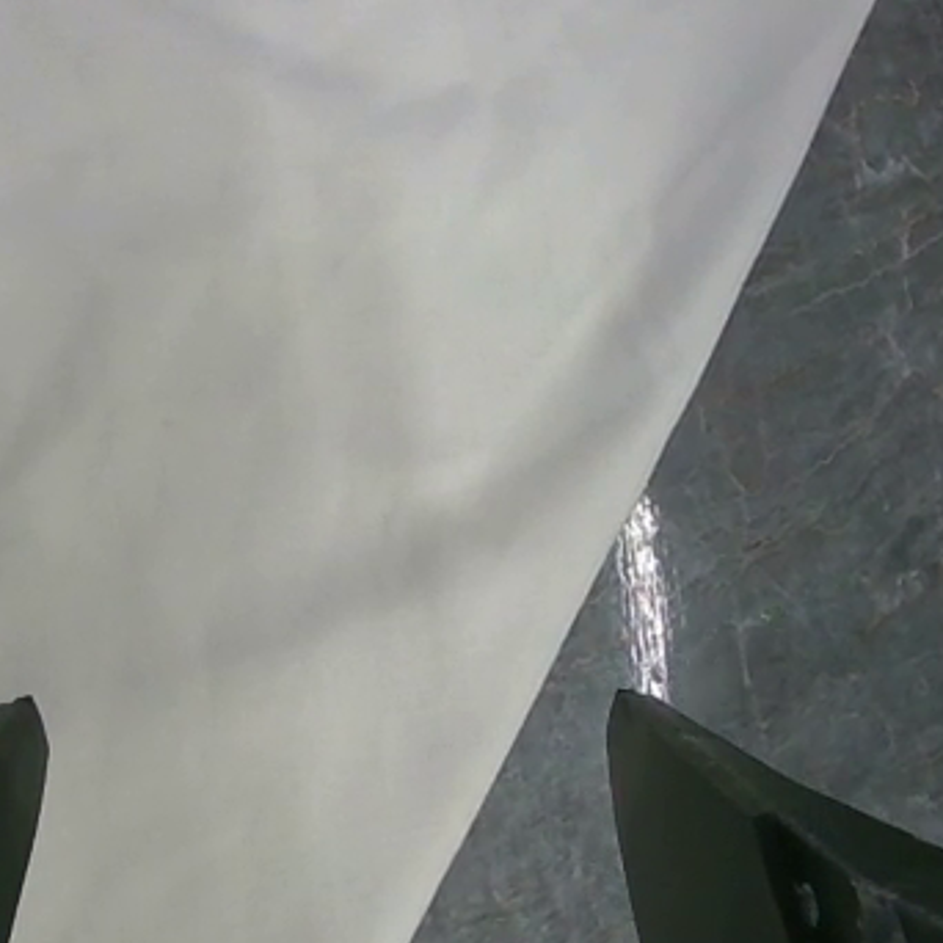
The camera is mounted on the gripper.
Input: Distance from the jaw tips to the cloth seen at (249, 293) along the approach axis? Roughly is fine.
Output: 19 cm
Input: Which direction, left or right, aligns the end effector with the cloth?
Output: Left
